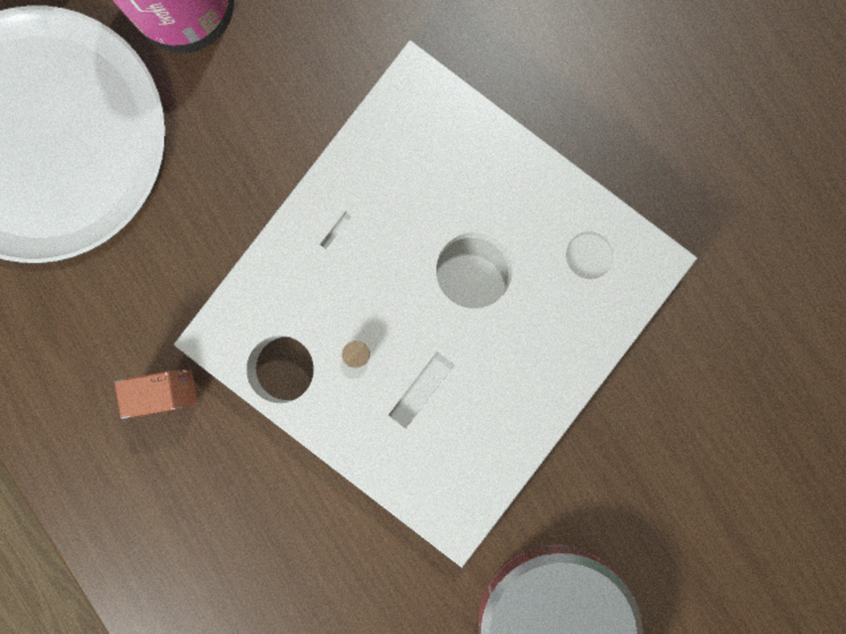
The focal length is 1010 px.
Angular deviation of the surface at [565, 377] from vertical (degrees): 90
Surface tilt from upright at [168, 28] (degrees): 0
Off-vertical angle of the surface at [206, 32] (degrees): 0
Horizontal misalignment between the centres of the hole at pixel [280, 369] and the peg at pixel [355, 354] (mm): 41
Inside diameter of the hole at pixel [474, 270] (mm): 41
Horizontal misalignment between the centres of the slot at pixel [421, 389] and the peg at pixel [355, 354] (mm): 39
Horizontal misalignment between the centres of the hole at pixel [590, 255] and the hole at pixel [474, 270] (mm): 62
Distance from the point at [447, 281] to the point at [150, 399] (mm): 171
